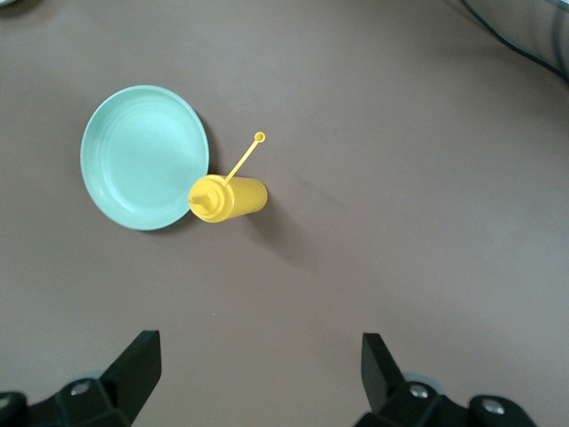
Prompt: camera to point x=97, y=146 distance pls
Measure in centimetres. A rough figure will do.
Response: Estimated at 50 cm.

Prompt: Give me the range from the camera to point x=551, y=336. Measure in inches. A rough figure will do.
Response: Looks like 16 in.

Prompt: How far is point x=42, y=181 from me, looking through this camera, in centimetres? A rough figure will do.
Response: I'd say 54 cm.

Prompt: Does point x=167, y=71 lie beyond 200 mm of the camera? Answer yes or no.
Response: Yes.

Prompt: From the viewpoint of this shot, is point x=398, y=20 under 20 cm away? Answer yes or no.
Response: No.

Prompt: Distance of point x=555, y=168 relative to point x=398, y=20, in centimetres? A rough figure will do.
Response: Around 26 cm, point to point.

